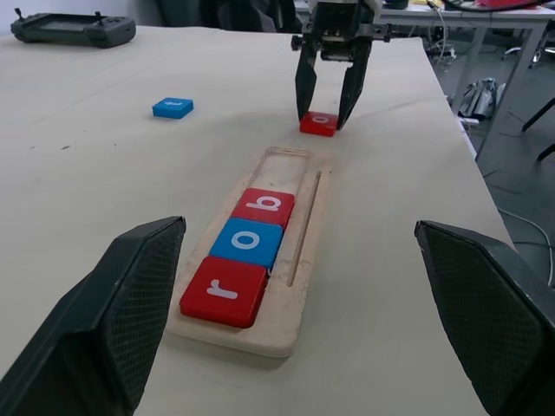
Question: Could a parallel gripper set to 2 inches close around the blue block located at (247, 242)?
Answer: yes

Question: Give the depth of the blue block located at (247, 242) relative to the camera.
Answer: Roughly 18.8 centimeters.

